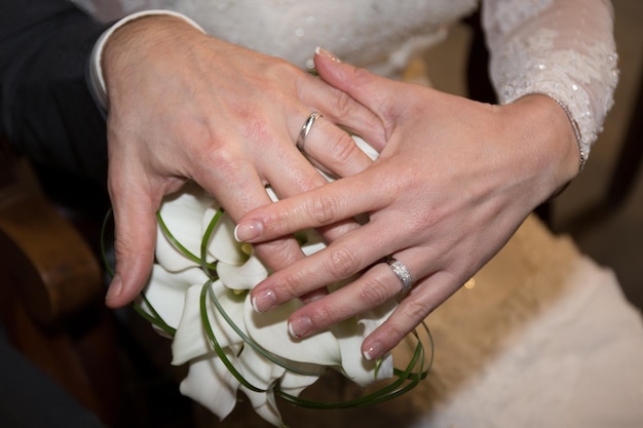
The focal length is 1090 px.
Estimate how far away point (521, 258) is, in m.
0.80
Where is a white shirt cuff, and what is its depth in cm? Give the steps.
Position in the image: (101, 44)
Endpoints: (89, 80), (161, 9)
Apparent span = √((161 − 89)² + (80 − 9)²) = 101 px
Physical span ≈ 5.9 cm
Distance = focal length × physical span / apparent span = 1090 × 5.9 / 101 = 63.7 cm
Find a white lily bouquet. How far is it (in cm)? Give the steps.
Position in the image: (244, 334)
Endpoints: (156, 258), (380, 401)
Apparent span = √((380 − 156)² + (401 − 258)²) = 266 px
Physical span ≈ 14.1 cm
Distance = focal length × physical span / apparent span = 1090 × 14.1 / 266 = 57.8 cm
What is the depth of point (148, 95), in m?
0.59
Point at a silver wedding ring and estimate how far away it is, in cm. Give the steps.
Position in the image: (306, 130)
Endpoints: (298, 148), (315, 112)
Apparent span = √((315 − 298)² + (148 − 112)²) = 40 px
Physical span ≈ 2.2 cm
Distance = focal length × physical span / apparent span = 1090 × 2.2 / 40 = 60.0 cm
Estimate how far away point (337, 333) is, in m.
0.57
